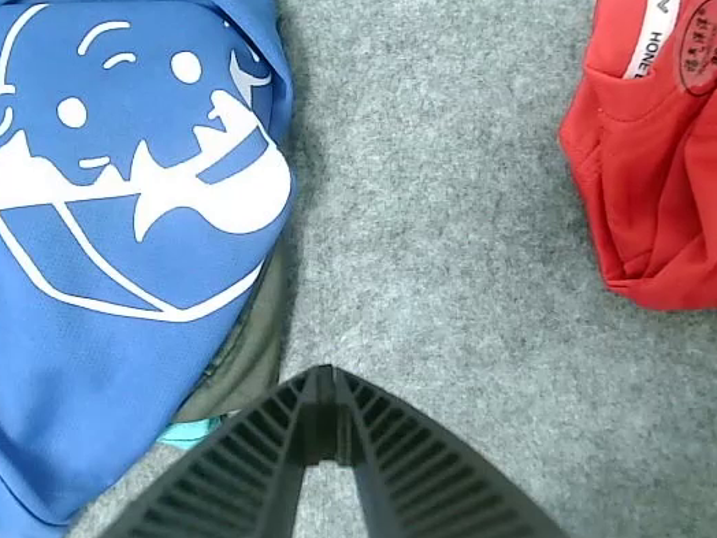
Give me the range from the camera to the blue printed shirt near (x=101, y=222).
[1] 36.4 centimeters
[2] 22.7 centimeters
2
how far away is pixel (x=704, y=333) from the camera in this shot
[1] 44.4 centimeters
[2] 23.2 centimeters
2
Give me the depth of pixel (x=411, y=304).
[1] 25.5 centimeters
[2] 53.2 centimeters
1
